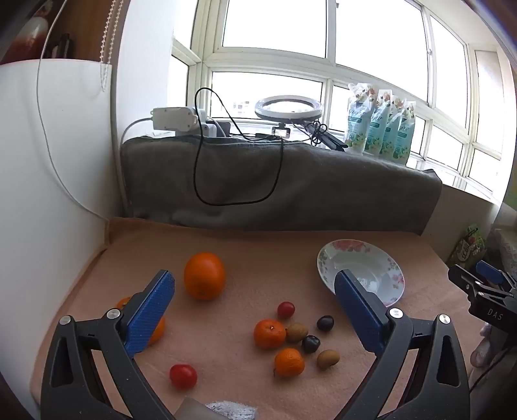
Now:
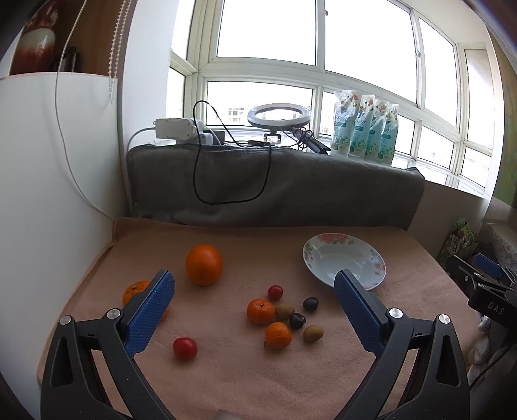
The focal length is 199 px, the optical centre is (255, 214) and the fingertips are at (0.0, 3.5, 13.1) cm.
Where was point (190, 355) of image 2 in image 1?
[189, 384]
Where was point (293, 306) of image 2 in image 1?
[306, 327]
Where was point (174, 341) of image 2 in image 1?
[171, 369]
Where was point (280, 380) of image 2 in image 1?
[291, 410]
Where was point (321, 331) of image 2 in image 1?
[337, 356]
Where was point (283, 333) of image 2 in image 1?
[294, 358]
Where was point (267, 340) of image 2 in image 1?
[277, 367]
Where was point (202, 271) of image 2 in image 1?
[203, 285]
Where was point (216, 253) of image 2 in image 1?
[219, 264]
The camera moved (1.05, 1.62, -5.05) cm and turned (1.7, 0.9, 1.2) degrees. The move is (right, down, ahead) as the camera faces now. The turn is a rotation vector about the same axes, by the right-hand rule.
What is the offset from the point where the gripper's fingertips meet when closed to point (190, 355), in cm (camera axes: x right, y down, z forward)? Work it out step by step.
Same point in image 1: (189, 384)
Lens distortion: too large to triangulate
Estimated depth ≈ 18.9 cm
Right of the camera ≈ -7.9 cm
Down from the camera ≈ 17.2 cm
From the fingertips = (right, down, depth) - fingertips = (-7.9, 17.2, 18.9) - (0.0, 3.5, 13.1) = (-7.9, 13.7, 5.8) cm
Between the fingers? no
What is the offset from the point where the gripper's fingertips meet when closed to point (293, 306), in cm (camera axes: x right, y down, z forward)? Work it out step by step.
Same point in image 1: (306, 327)
Lens distortion: too large to triangulate
Estimated depth ≈ 27.2 cm
Right of the camera ≈ 5.7 cm
Down from the camera ≈ 13.8 cm
From the fingertips = (right, down, depth) - fingertips = (5.7, 13.8, 27.2) - (0.0, 3.5, 13.1) = (5.7, 10.3, 14.1) cm
Between the fingers? no
